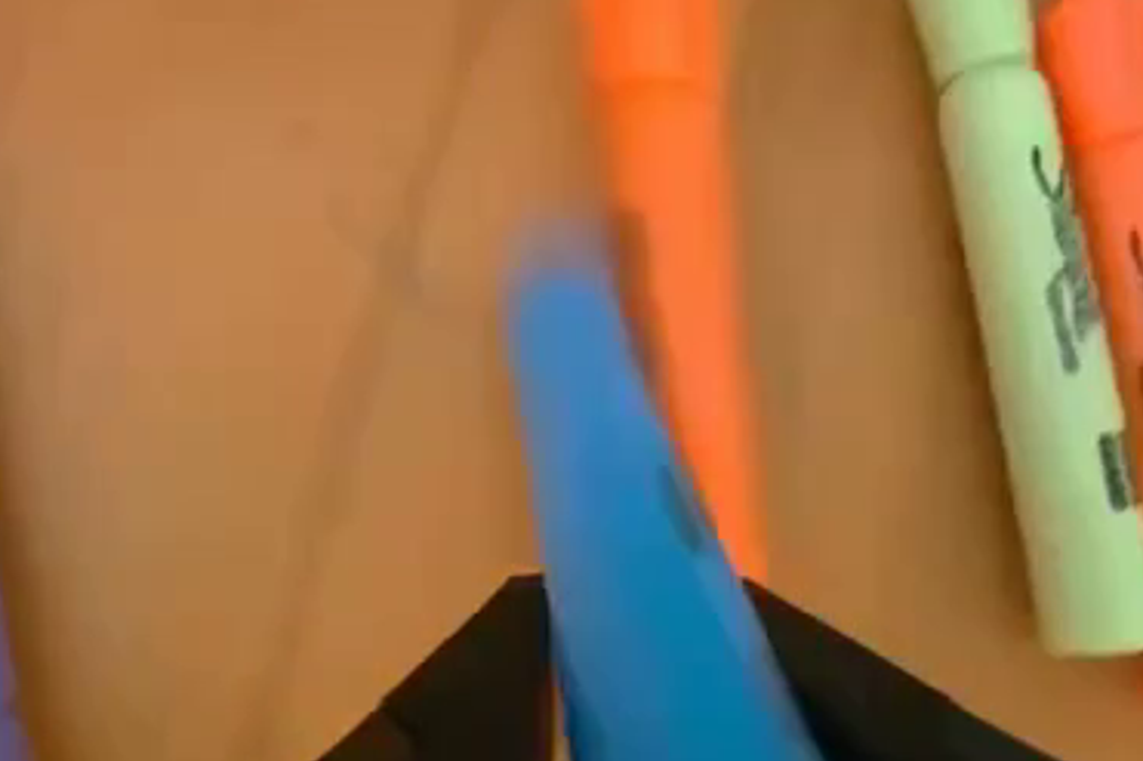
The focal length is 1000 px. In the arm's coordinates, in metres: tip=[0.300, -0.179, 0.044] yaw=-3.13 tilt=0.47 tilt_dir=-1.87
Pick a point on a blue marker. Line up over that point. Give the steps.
Blue marker: at (676, 707)
Spot straight below the gripper: (621, 611)
Offset right in the picture ≈ -0.004 m
Offset up in the picture ≈ -0.004 m
Picture right, in the arm's axes = (cos(yaw), sin(yaw)) = (cos(-3.13), sin(-3.13)) = (-1.000, -0.012)
Picture up, in the arm's axes = (-sin(yaw), cos(yaw)) = (0.012, -1.000)
Move = offset right · picture right + offset up · picture up = -0.004 · (-1.000, -0.012) + (-0.004) · (0.012, -1.000) = (0.004, 0.004) m
New position = tip + move = (0.300, -0.179) + (0.004, 0.004) = (0.304, -0.175) m
Distance to move = √(0.004² + 0.004²) = 0.006 m
Already lined up (within 0.02 m)? 0.006 < 0.02, so yes
